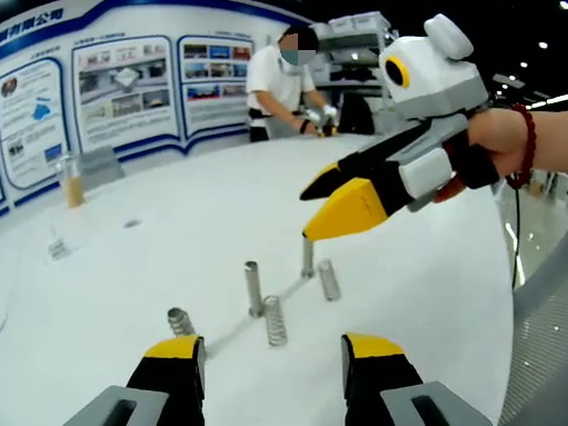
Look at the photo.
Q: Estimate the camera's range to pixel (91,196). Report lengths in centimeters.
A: 64.8
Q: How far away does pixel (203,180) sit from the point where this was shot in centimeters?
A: 65.8
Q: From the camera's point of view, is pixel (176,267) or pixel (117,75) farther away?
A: pixel (117,75)
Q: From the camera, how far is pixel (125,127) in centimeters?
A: 161.5
